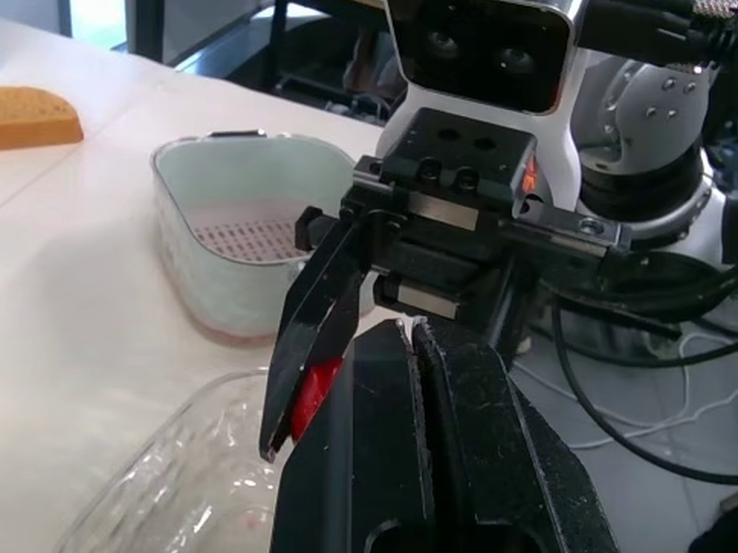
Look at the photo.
Is the colander at [265, 232] at less than 76 centimetres from the camera? Return JSON. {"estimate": true}
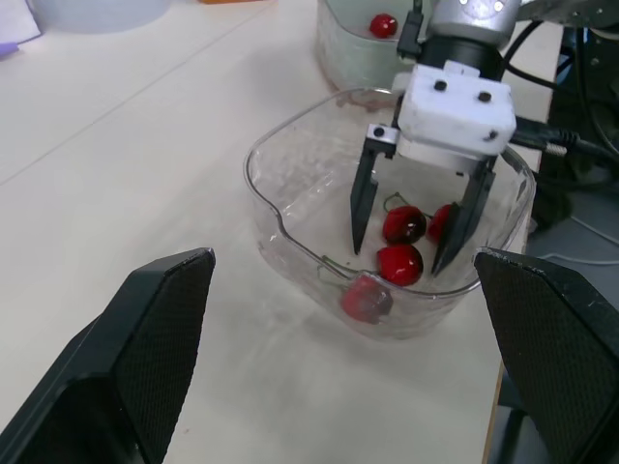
Is the spot at pixel [302, 422] at less than 10 centimetres from the camera? Return JSON. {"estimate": false}
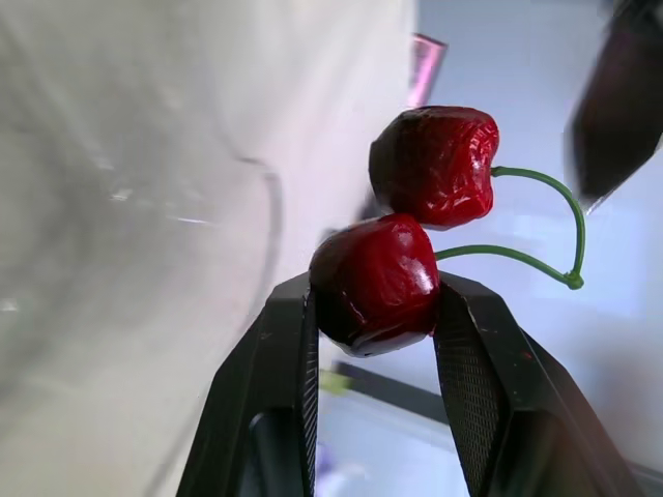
Is the spot at pixel [433, 133] at less than 4.7 centimetres from the camera? Return JSON. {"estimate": false}
